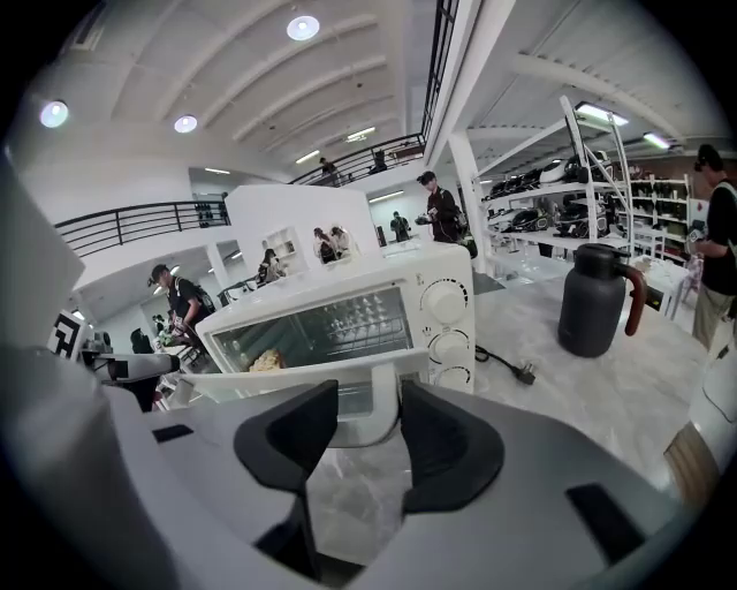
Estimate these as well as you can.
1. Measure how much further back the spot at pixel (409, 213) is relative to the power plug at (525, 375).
5.08 m
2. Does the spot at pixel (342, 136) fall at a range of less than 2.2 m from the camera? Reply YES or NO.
NO
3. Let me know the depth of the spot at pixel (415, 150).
4.02 m
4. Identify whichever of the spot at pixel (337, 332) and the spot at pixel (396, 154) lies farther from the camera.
the spot at pixel (396, 154)
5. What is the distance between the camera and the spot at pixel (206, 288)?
4.22 m
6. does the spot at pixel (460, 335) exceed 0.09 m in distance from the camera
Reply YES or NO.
YES
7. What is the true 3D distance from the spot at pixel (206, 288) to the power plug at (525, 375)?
6.65 m
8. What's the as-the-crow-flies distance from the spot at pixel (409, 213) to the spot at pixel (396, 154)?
1.86 m
